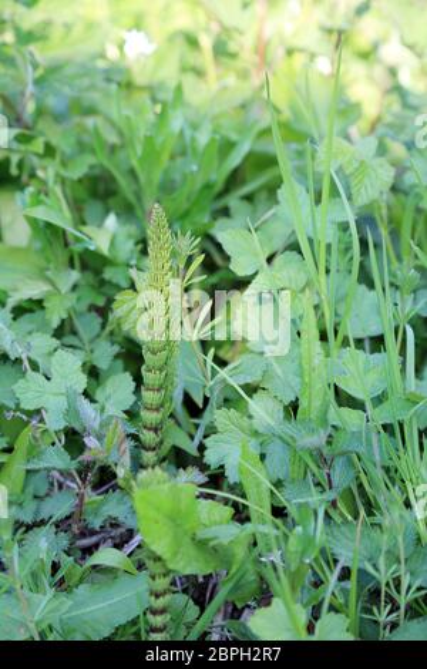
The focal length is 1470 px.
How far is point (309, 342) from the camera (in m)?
1.052
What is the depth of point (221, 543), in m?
0.992
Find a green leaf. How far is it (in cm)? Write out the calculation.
Position in the image: (312, 367)
Edges: (306, 291), (315, 422)
Apparent size = sqrt((315 - 306)^2 + (422 - 291)^2) = 131 px
Actual size: about 9.4 cm
Distance from the camera = focal length * actual size / apparent size = 1470 * 9.4 / 131 = 105.5 cm
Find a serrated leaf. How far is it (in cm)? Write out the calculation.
Position in the image: (104, 607)
Edges: (60, 629), (147, 584)
Apparent size = sqrt((147 - 60)^2 + (629 - 584)^2) = 98 px
Actual size: about 6.7 cm
Distance from the camera = focal length * actual size / apparent size = 1470 * 6.7 / 98 = 100.5 cm
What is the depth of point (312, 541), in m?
0.939
